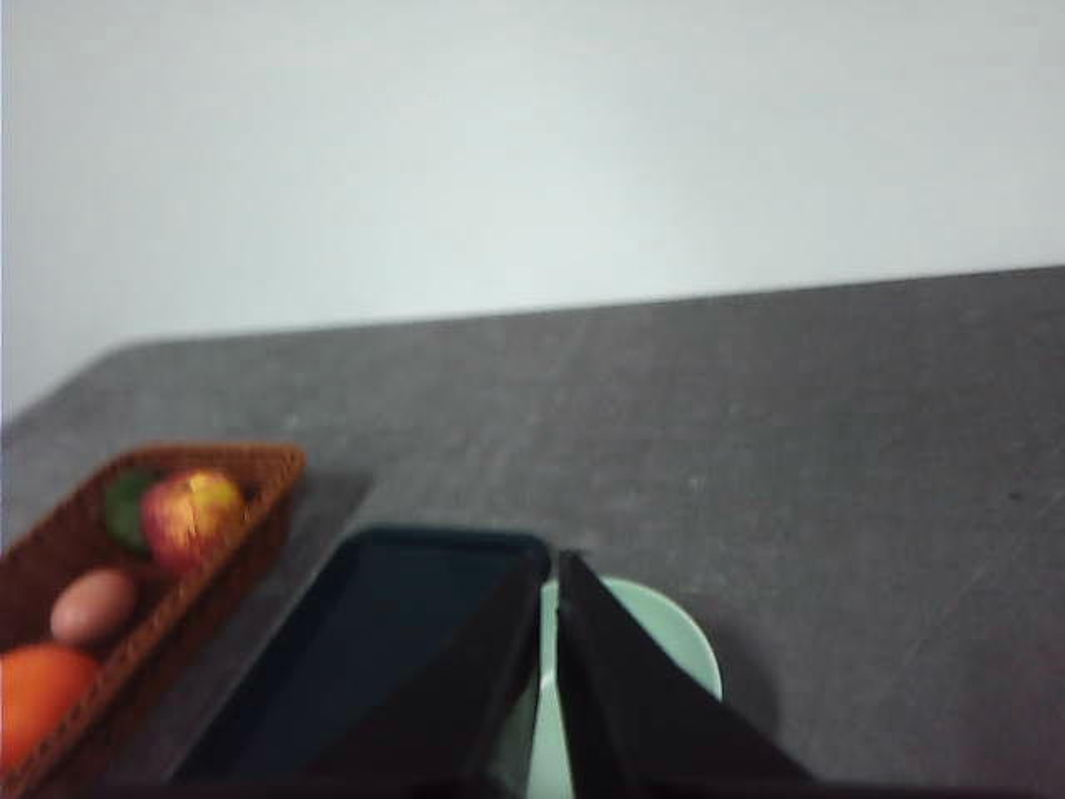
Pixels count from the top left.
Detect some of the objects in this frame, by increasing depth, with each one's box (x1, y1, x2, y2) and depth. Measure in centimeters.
- light green plate: [528, 578, 722, 799], 36.7 cm
- orange fruit: [0, 644, 98, 774], 43.8 cm
- brown wicker basket: [0, 443, 305, 799], 44.1 cm
- brown egg: [50, 568, 136, 646], 50.6 cm
- red yellow apple: [141, 469, 245, 576], 50.8 cm
- green avocado: [105, 469, 158, 556], 55.9 cm

